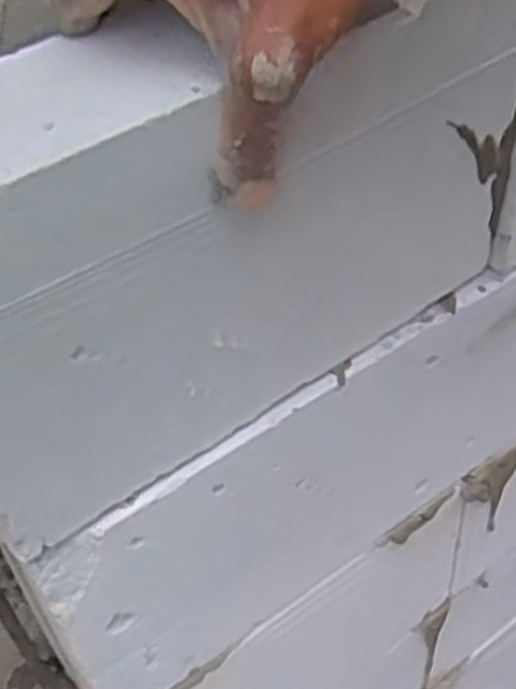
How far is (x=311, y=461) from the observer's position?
554 mm

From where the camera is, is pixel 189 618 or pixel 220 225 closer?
pixel 220 225

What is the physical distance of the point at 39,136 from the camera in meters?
0.348

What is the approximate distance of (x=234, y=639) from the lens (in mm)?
627

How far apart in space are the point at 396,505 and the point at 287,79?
0.402 m

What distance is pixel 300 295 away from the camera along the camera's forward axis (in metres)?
0.478

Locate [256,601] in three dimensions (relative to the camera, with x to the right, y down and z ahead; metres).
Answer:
(-0.001, 0.179, 0.617)

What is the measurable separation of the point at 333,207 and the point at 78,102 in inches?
5.52

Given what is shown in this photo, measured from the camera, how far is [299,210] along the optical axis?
0.437 metres

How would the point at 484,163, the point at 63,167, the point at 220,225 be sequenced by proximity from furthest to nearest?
the point at 484,163, the point at 220,225, the point at 63,167

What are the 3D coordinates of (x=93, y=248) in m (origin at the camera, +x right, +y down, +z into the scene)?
(-0.063, -0.036, 0.370)

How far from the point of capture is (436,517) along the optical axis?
0.727 m

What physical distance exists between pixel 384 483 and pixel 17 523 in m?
0.292

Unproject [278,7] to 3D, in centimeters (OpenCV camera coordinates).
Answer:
(0.8, -11.3, 33.1)

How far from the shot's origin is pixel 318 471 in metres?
0.567

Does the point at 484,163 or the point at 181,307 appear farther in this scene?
the point at 484,163

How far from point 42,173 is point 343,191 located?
16.3cm

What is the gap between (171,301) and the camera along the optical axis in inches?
16.35

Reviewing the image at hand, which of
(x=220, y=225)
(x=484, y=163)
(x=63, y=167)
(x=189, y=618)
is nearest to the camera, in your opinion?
(x=63, y=167)

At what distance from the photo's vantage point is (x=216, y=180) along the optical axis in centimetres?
38.5

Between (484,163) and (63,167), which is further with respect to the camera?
(484,163)

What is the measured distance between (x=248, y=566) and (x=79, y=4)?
1.142 ft

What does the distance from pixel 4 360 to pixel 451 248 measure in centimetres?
28.7
